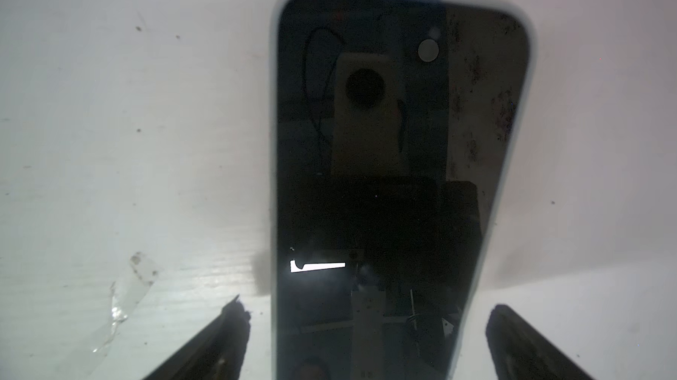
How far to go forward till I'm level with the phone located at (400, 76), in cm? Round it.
Around 2 centimeters forward.
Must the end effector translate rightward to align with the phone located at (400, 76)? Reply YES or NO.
YES
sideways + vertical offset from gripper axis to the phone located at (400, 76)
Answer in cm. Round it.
Move the gripper 1 centimeter right and 8 centimeters up.
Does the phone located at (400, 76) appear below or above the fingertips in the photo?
The phone located at (400, 76) appears above the fingertips in the photo.
